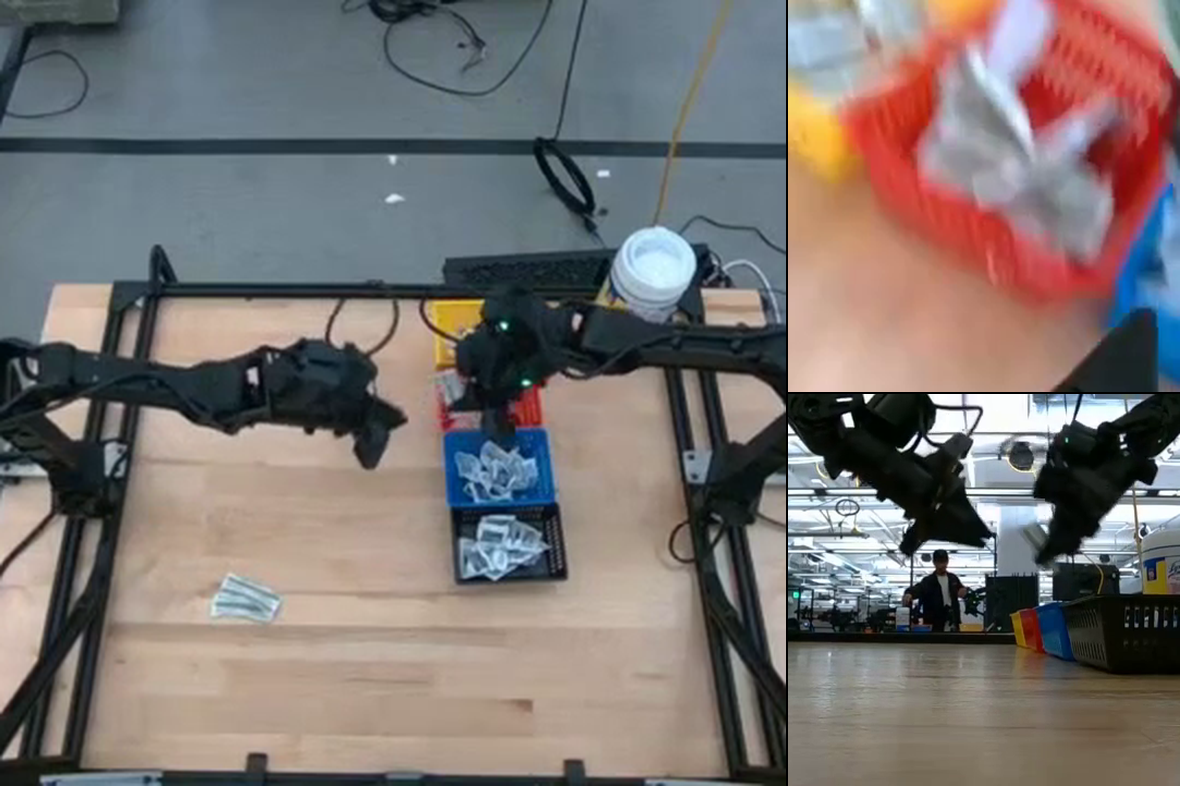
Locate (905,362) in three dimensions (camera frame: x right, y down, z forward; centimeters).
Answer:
(-2.9, 6.5, 23.7)

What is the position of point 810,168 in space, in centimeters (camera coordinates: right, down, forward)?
(-7.2, -1.1, 27.9)

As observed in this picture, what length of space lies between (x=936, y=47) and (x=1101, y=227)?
0.335 feet

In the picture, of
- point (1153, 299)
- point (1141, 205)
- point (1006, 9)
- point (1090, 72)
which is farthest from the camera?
point (1090, 72)

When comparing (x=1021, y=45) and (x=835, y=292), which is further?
(x=1021, y=45)

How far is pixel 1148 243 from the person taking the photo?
239 mm

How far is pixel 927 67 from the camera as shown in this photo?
255mm

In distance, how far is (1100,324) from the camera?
26.0cm

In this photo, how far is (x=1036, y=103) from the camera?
328 millimetres

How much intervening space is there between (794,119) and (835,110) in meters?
0.03

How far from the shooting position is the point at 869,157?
0.746ft

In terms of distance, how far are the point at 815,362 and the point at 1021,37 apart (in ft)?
0.56

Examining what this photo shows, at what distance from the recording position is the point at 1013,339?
0.25m

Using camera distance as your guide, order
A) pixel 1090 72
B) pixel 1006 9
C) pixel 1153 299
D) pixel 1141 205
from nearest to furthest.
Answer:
pixel 1141 205 → pixel 1153 299 → pixel 1006 9 → pixel 1090 72

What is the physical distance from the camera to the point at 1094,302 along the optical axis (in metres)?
0.27

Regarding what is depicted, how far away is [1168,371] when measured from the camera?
0.24m

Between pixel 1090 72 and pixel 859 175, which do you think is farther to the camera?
pixel 1090 72

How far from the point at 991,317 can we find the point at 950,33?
0.397 feet

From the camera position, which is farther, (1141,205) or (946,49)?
(946,49)

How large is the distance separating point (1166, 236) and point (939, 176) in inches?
4.28

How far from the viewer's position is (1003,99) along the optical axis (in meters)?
0.26

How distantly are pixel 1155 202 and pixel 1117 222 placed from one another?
25 millimetres

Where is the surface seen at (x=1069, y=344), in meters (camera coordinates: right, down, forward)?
(0.037, 0.065, 0.253)
